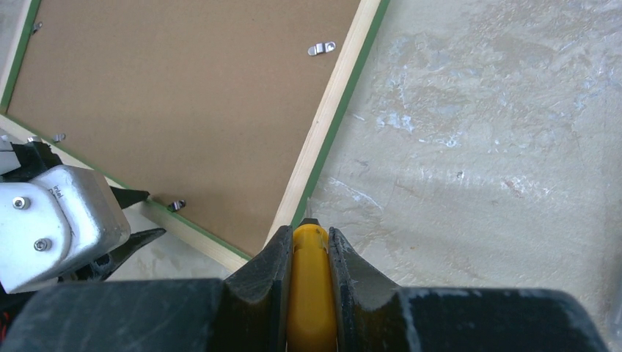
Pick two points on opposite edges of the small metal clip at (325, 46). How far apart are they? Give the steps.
Actual span ~ 2.4 cm
Edge pixels: (307, 51), (335, 44)
Span in the image = sqrt((335 - 307)**2 + (51 - 44)**2) = 29 px
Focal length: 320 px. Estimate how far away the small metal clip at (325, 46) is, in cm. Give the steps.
Depth = focal length * actual span / span in the image = 320 * 2.4 / 29 = 26.5 cm
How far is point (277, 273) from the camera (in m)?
0.089
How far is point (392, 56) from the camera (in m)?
0.250
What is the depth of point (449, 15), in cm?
23.7
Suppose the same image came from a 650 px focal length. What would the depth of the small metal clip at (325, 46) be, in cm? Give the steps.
Depth = focal length * actual span / span in the image = 650 * 2.4 / 29 = 53.8 cm
